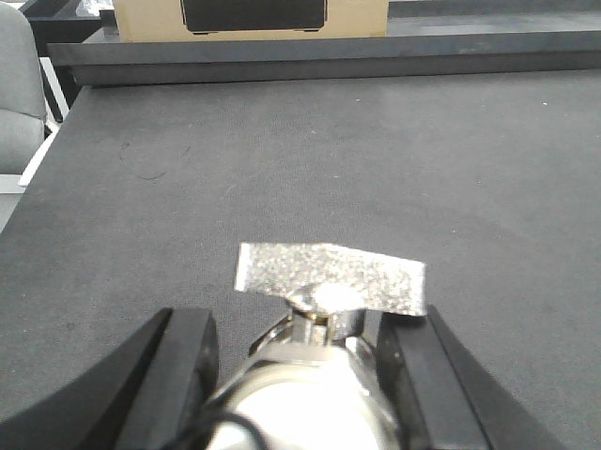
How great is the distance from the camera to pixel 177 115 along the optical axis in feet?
2.520

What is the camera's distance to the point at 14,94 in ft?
3.402

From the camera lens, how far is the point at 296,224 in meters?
0.579

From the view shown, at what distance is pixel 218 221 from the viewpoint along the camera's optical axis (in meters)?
0.584

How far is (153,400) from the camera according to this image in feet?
0.278

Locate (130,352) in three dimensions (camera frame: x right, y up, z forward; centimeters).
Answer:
(-3.3, -3.1, 9.7)

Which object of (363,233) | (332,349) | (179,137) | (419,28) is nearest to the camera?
(332,349)

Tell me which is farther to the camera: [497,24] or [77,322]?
[497,24]

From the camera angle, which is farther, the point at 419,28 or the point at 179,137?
the point at 419,28

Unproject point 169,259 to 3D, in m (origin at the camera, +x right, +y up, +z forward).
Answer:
(-0.140, -0.063, 0.539)

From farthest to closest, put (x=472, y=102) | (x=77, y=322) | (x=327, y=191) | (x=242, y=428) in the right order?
(x=472, y=102)
(x=327, y=191)
(x=77, y=322)
(x=242, y=428)

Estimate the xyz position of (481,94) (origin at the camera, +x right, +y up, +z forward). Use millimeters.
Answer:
(335, 194, 821)

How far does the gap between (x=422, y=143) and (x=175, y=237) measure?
0.394 metres

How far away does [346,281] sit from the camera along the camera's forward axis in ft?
0.347

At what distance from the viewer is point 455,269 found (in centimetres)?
52.6

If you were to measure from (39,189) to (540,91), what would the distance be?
0.827 m

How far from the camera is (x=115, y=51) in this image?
0.784 m

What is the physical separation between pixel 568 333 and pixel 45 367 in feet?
1.666

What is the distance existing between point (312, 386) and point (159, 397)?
2.8 centimetres

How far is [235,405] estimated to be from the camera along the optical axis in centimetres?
8.6

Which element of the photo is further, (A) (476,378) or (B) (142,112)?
(B) (142,112)

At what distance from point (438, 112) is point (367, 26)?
20.1 cm

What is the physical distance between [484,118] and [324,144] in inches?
10.77
